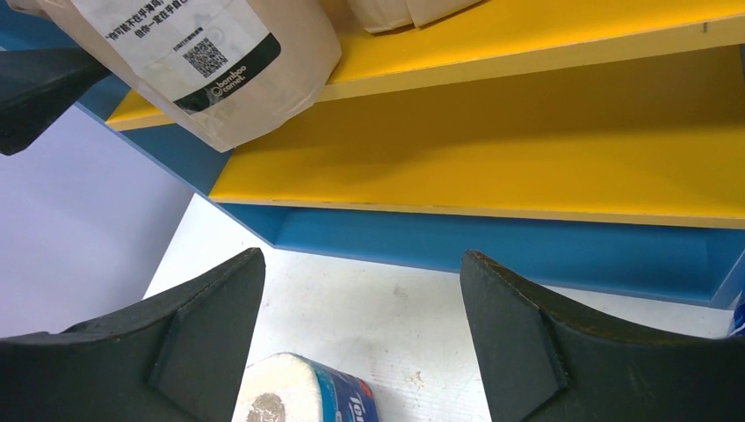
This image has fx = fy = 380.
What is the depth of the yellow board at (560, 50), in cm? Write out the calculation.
Physical size ≈ 16.6 cm
Edge pixels: (343, 50), (690, 50)
Size in the image = 690 - 343 = 347 px
Depth = focal length · physical size / size in the image = 380 · 16.6 / 347 = 18.2 cm
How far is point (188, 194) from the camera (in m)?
0.807
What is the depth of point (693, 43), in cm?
13.7
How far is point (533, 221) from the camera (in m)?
0.404
